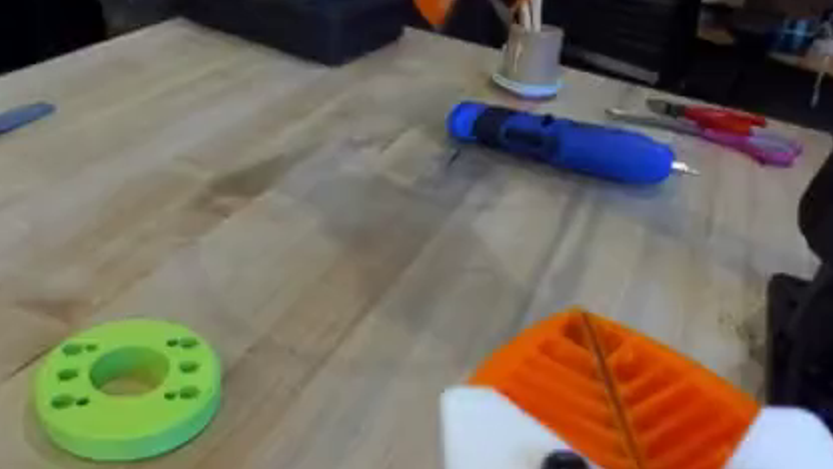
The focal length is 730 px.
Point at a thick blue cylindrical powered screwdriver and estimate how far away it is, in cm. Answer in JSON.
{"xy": [615, 155], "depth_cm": 64.0}
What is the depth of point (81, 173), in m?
0.560
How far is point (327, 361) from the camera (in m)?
0.421
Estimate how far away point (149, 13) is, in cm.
218.6
